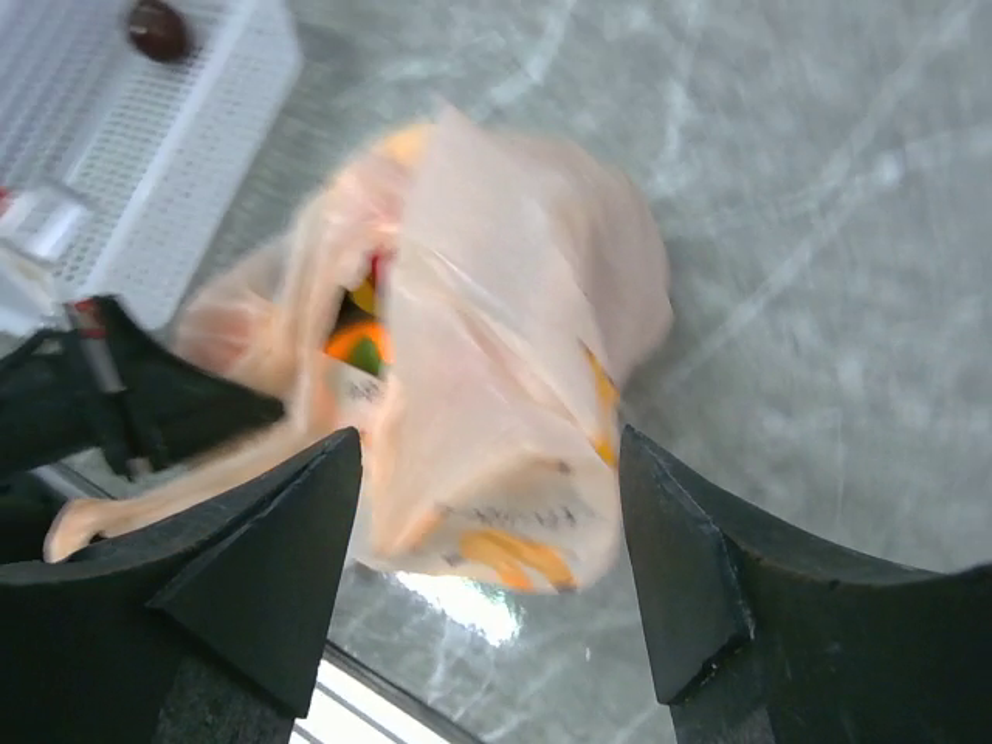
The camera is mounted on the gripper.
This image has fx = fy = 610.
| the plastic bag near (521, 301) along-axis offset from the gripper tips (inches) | 4 |
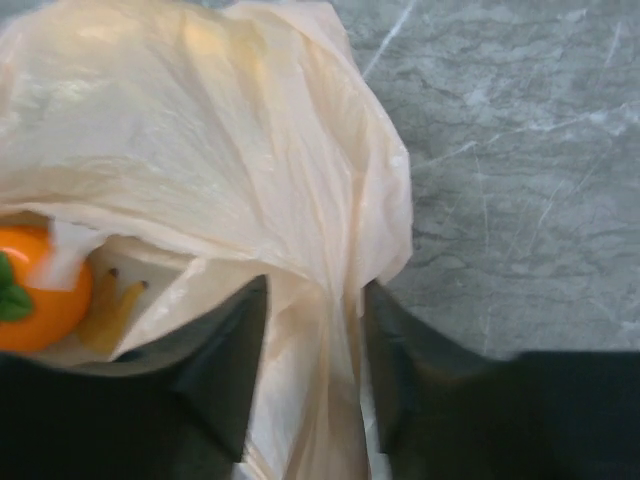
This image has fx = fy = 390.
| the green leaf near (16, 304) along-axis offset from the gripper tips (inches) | 1 |
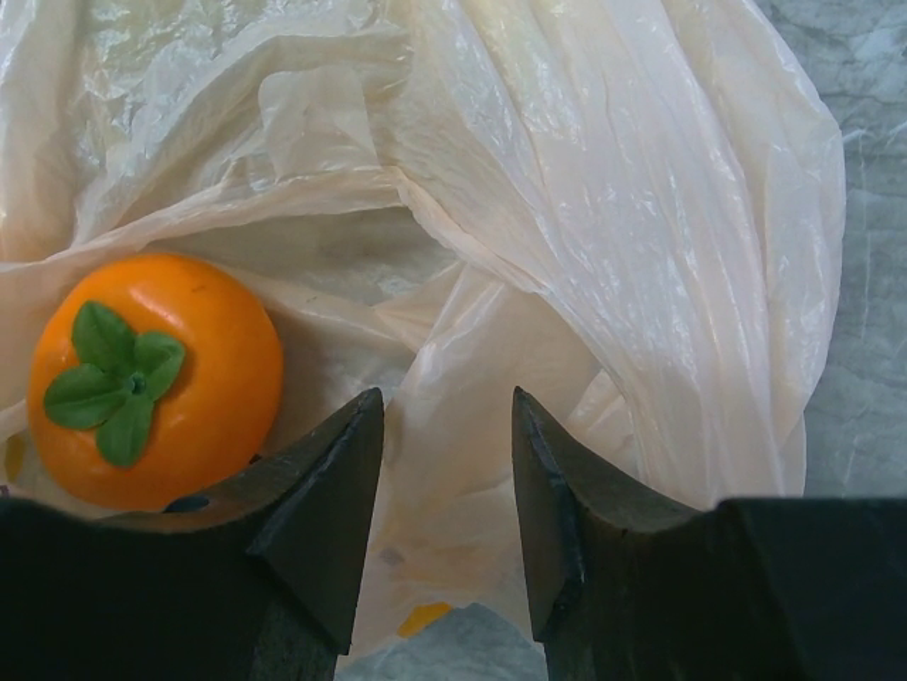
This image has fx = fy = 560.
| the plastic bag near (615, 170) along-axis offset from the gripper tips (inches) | 2 |
